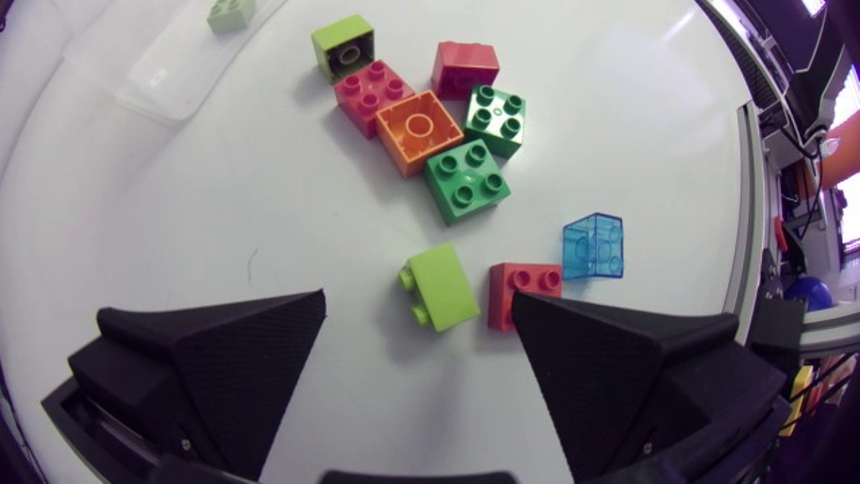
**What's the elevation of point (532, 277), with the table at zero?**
2.0 cm.

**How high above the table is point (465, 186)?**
2.3 cm.

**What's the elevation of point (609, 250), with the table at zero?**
3.0 cm.

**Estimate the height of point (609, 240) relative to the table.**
3.0 cm.

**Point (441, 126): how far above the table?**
1.9 cm.

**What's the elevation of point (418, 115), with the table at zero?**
2.2 cm.

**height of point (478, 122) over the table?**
2.1 cm.

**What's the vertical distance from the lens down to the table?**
14.8 cm.

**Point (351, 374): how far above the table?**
0.0 cm.

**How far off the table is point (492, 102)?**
1.9 cm.

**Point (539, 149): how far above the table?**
0.0 cm.

